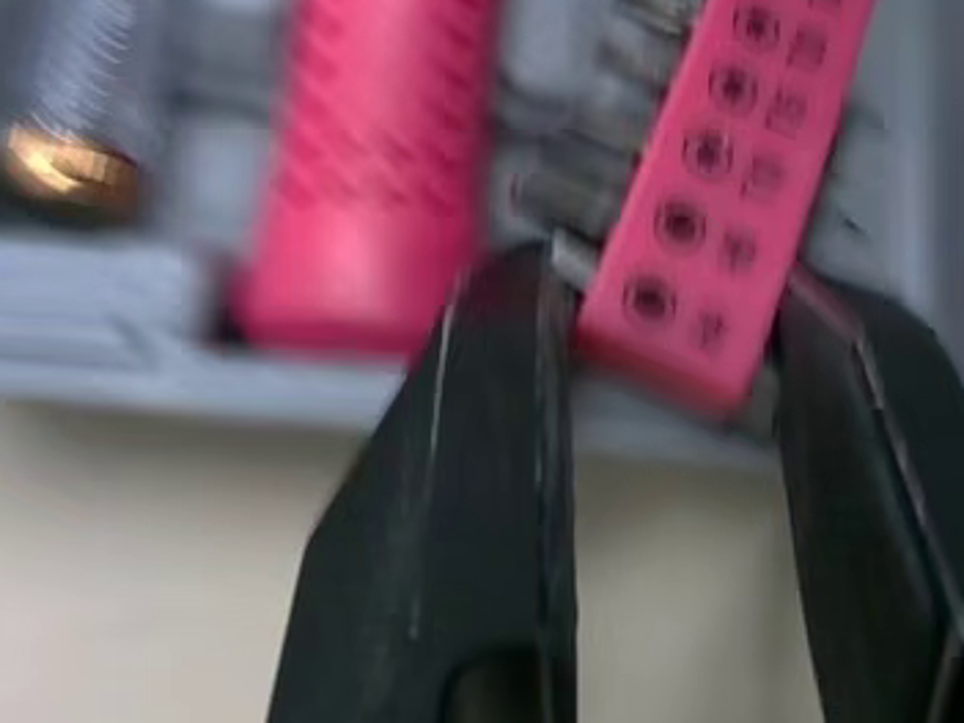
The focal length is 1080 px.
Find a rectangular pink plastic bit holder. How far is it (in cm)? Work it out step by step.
Location: (723, 169)
Edge pixels: (653, 130), (818, 198)
Size in the image = √((818 − 653)² + (198 − 130)²) = 178 px
True size ≈ 1.7 cm
Distance from the camera = focal length × true size ÷ size in the image = 1080 × 1.7 ÷ 178 = 10.3 cm
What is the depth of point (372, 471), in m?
0.068
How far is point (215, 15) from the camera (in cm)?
11.9
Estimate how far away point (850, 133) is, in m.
0.123
